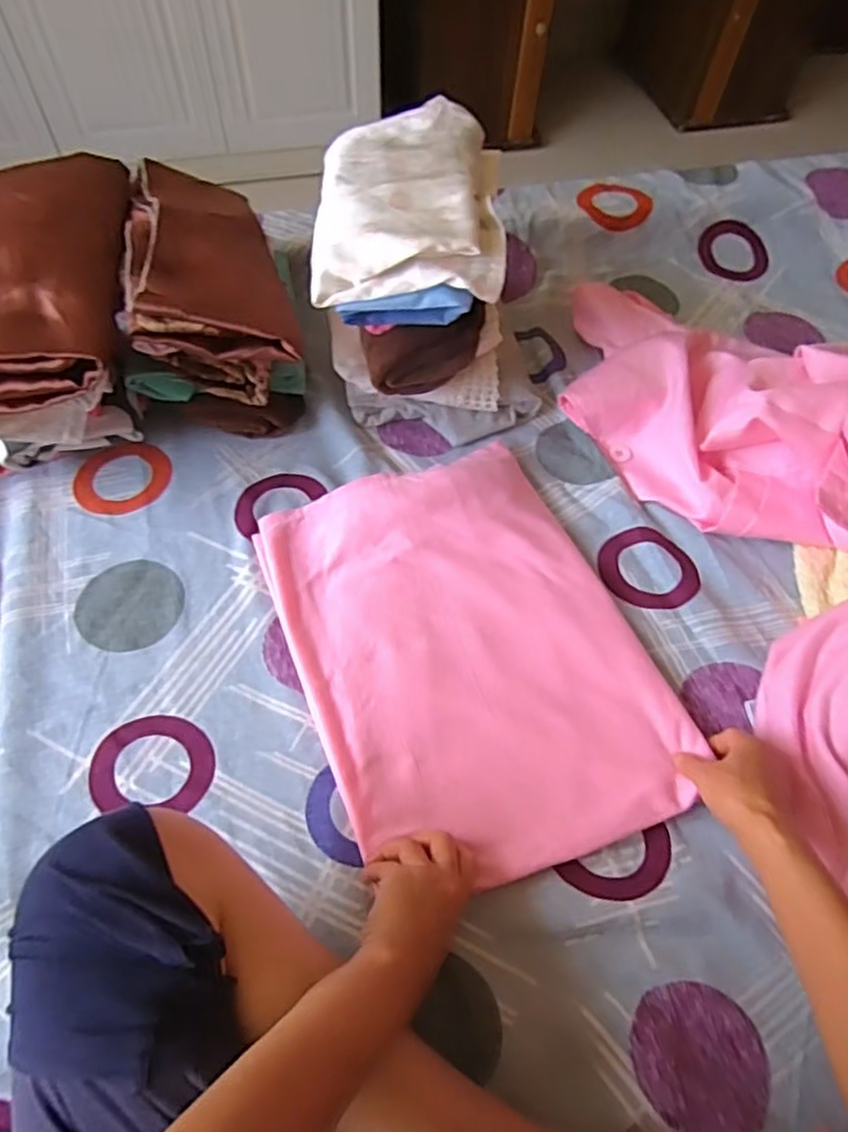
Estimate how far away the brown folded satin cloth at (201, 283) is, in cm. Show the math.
Endpoints: (161, 163), (162, 402)
True size ~ 24.1 cm
Apparent size = sqrt((162 - 161)**2 + (402 - 163)**2) = 239 px
Focal length ~ 680 px
Depth = focal length * true size / apparent size = 680 * 24.1 / 239 = 68.6 cm
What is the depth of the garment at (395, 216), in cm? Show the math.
Endpoints: (407, 110), (407, 293)
True size ~ 17.2 cm
Apparent size = 293 - 110 = 183 px
Depth = focal length * true size / apparent size = 680 * 17.2 / 183 = 63.9 cm
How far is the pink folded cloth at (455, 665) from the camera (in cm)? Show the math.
Endpoints: (382, 474), (524, 878)
True size ~ 36.9 cm
Apparent size = sqrt((524 - 382)**2 + (878 - 474)**2) = 428 px
Depth = focal length * true size / apparent size = 680 * 36.9 / 428 = 58.6 cm
